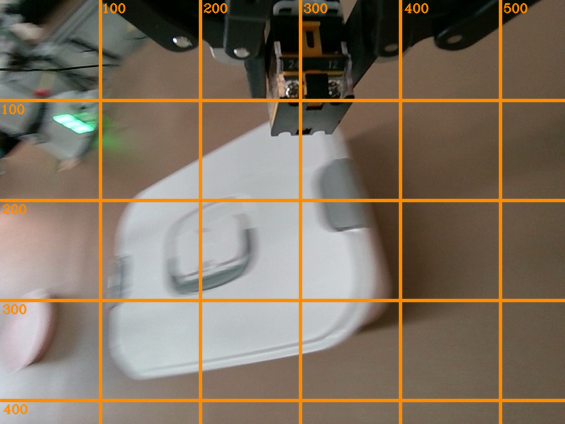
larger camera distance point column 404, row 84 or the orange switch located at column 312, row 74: Point column 404, row 84.
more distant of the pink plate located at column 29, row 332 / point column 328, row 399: The pink plate located at column 29, row 332.
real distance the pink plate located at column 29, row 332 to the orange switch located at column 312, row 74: 906 mm.
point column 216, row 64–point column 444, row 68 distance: 457 mm.
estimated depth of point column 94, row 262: 745 mm.
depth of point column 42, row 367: 736 mm.
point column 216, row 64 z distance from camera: 716 mm.
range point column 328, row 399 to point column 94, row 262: 583 mm.
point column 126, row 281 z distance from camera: 409 mm.
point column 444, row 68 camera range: 446 mm.
